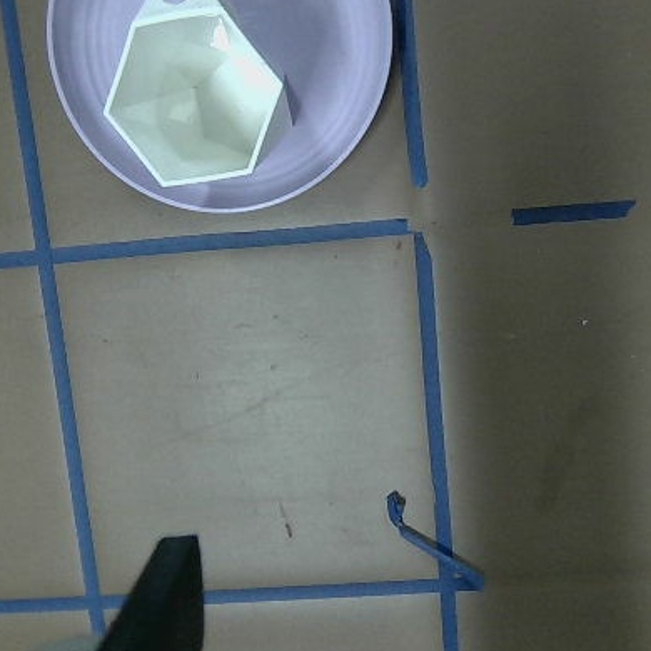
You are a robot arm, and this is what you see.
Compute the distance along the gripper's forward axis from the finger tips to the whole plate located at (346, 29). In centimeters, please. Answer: 31.1 cm.
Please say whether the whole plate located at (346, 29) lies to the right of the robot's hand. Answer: No.
